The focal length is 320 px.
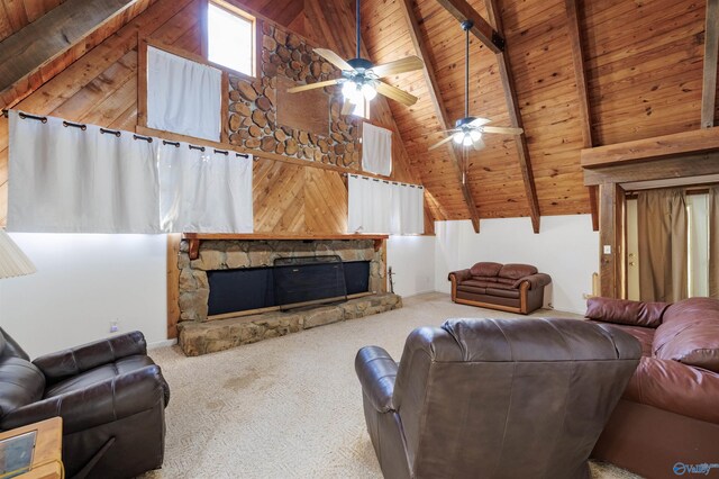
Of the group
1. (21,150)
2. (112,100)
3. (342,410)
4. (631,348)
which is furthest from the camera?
(112,100)

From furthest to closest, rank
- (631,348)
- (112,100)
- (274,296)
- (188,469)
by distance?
(274,296) > (112,100) > (188,469) > (631,348)

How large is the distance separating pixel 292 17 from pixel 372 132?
225 centimetres

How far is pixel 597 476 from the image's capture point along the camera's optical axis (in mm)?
1803

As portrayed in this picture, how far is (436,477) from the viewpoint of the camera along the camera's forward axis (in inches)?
47.6

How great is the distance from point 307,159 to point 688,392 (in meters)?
4.88

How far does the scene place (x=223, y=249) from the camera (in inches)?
167

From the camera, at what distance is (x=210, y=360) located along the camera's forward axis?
11.3 ft

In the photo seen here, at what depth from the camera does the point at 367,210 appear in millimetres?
6039

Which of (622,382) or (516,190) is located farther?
(516,190)

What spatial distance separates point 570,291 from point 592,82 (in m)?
3.52

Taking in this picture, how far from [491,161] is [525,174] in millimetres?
637

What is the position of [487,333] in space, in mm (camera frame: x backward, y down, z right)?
(-1065, 315, 429)

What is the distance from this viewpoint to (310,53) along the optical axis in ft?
17.3

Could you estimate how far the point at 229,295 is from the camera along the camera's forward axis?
4312 millimetres

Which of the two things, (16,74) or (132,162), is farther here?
(132,162)

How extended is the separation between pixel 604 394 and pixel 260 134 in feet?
15.5

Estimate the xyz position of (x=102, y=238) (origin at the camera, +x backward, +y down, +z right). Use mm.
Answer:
(-3461, -6, -2804)

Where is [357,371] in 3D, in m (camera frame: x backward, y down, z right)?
(-1.87, 0.78, -0.01)

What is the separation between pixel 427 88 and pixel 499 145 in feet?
5.26

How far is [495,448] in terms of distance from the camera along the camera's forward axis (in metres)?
1.20

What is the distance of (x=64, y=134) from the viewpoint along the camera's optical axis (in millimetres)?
3178

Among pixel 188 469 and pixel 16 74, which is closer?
pixel 188 469
